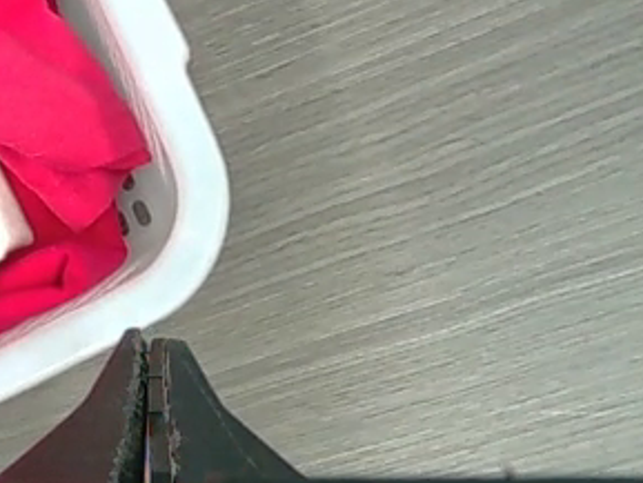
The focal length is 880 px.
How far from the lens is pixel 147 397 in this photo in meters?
0.114

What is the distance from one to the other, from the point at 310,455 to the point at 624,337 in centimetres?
11.6

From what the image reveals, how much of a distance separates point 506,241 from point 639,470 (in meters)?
0.088

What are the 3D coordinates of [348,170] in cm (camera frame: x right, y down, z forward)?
(0.9, -2.7, 33.3)

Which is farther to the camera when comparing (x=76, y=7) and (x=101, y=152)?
(x=76, y=7)

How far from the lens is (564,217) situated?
0.324m

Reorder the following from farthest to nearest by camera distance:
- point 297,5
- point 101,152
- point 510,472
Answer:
point 297,5
point 510,472
point 101,152

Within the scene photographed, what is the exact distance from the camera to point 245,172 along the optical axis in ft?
1.106

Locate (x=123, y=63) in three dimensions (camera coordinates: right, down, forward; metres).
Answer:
(-0.057, -0.051, 0.247)

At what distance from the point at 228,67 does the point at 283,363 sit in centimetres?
11.6

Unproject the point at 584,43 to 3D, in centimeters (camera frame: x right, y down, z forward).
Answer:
(9.1, -7.0, 32.8)

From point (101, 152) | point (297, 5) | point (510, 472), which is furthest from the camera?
point (297, 5)

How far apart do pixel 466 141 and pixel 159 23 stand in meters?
0.135

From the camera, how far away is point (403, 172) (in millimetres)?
331

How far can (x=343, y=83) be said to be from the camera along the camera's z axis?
33.6cm

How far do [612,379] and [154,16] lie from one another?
19.7 cm

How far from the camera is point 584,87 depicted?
32.7 centimetres

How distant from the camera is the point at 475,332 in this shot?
0.323m

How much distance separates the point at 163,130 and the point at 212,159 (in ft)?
0.051

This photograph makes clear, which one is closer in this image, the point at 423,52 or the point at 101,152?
the point at 101,152

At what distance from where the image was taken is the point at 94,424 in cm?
9.9

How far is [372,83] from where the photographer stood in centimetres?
33.5
